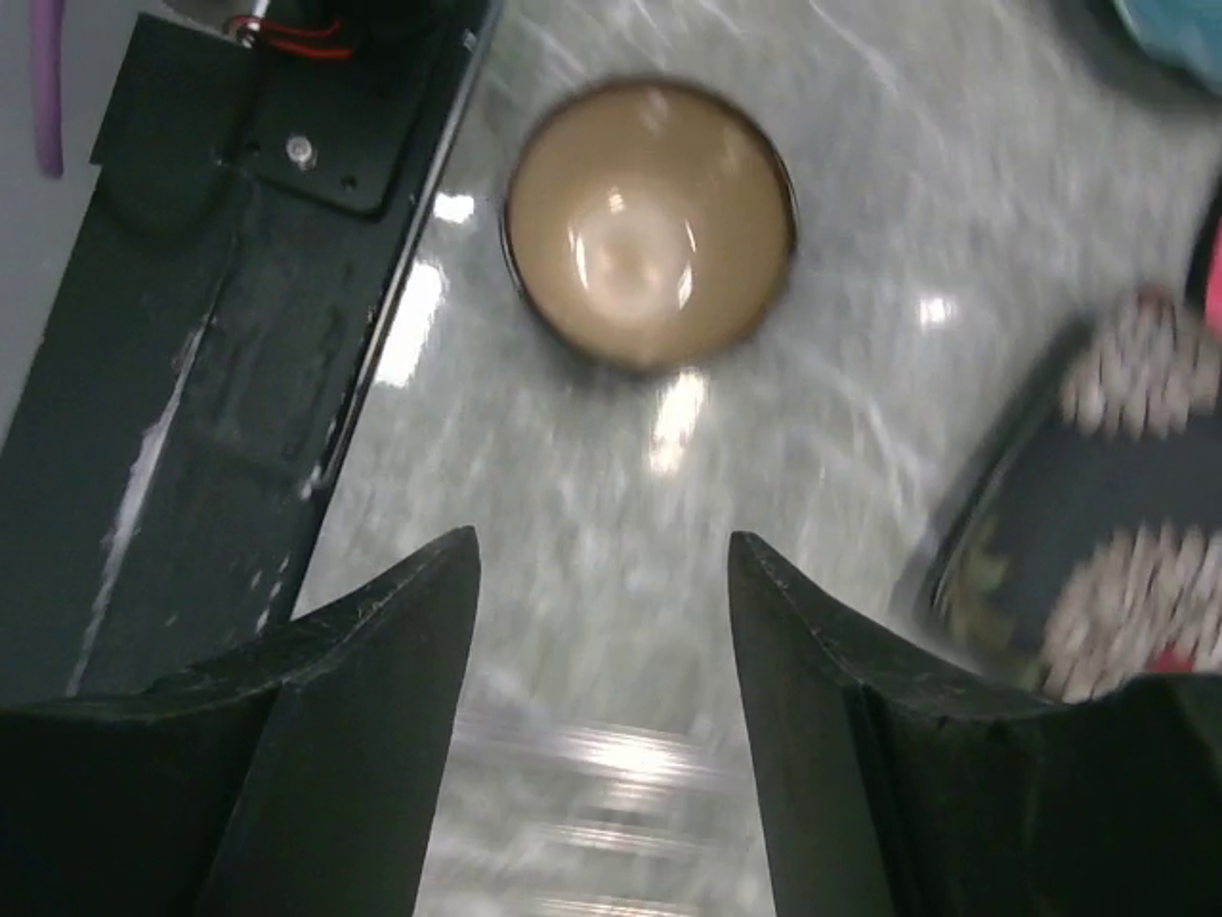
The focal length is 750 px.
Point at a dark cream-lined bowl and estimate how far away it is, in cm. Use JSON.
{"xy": [652, 228], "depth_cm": 33.1}
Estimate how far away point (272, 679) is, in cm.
7.7
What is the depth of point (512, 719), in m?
0.33
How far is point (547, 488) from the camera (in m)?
0.33
